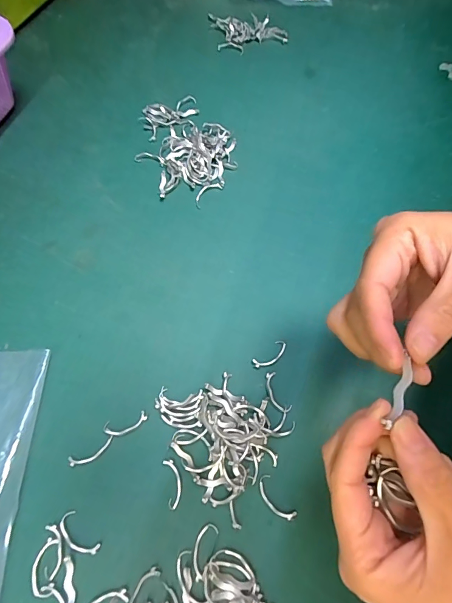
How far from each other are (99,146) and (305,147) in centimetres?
23.0

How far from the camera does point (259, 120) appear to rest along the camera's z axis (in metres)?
0.44

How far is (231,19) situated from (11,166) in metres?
0.36

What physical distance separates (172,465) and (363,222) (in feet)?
0.95

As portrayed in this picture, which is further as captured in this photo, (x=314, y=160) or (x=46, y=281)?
(x=314, y=160)

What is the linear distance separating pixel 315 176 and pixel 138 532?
366 mm

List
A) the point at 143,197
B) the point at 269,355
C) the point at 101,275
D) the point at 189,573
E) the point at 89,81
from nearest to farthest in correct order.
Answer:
the point at 189,573 < the point at 269,355 < the point at 101,275 < the point at 143,197 < the point at 89,81

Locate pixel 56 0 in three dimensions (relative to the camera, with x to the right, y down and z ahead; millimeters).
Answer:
(-237, -421, 528)

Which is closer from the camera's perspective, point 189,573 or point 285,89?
point 189,573

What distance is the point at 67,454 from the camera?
0.28 metres

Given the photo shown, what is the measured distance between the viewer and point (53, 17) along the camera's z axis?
20.08 inches

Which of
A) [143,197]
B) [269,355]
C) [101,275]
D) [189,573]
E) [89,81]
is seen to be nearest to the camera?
[189,573]

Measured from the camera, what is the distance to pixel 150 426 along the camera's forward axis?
0.942 feet

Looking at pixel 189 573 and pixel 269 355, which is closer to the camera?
pixel 189 573

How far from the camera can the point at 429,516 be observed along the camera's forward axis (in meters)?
0.15

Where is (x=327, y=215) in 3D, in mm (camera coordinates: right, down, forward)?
(105, -88, 388)

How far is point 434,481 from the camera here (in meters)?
0.15

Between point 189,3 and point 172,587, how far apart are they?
2.216 feet

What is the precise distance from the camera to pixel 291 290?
34.5 cm

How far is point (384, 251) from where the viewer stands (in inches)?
7.21

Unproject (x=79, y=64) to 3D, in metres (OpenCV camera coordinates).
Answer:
(-0.186, -0.301, 0.478)

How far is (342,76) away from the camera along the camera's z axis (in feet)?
1.58

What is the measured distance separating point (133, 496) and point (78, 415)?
74 mm
